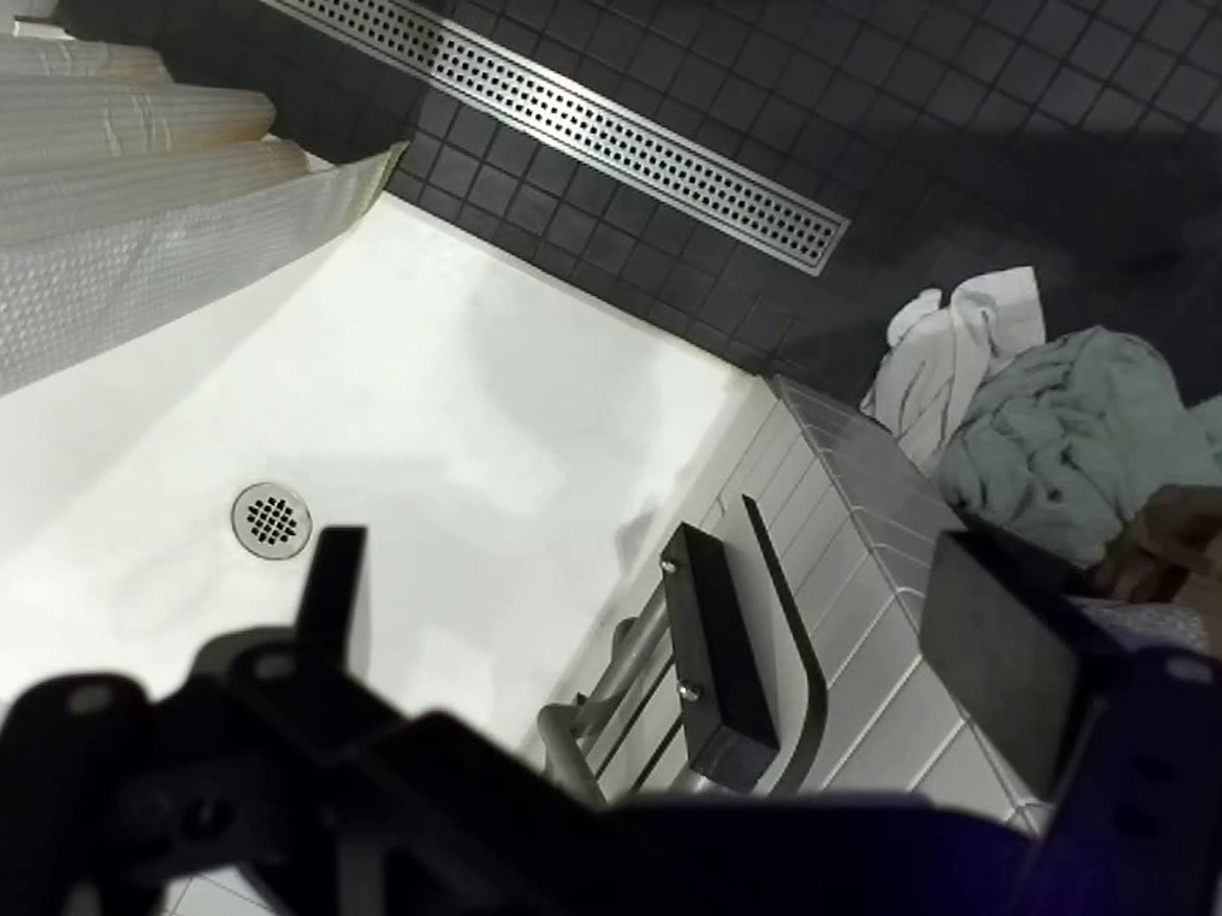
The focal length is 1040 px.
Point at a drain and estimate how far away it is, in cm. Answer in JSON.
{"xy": [272, 523], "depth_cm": 148.6}
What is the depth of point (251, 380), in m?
1.42
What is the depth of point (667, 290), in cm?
125.4
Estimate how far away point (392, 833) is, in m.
0.09
